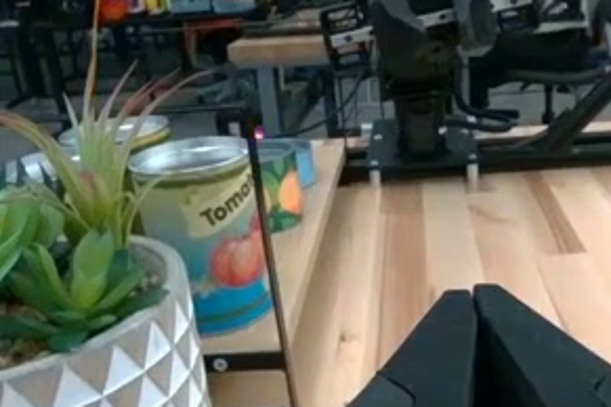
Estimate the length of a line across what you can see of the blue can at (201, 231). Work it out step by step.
True span ≈ 10.9 cm
Edge pixels: (185, 141), (219, 331)
Apparent span = √((219 - 185)² + (331 - 141)²) = 193 px
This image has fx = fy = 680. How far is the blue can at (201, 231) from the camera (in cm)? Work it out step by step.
Depth = focal length × true span / apparent span = 680 × 10.9 / 193 = 38.4 cm
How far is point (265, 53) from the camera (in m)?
1.921
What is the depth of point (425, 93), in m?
0.737
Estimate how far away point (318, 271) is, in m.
0.560
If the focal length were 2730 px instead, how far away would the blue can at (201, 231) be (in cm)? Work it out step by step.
Depth = focal length × true span / apparent span = 2730 × 10.9 / 193 = 154.2 cm
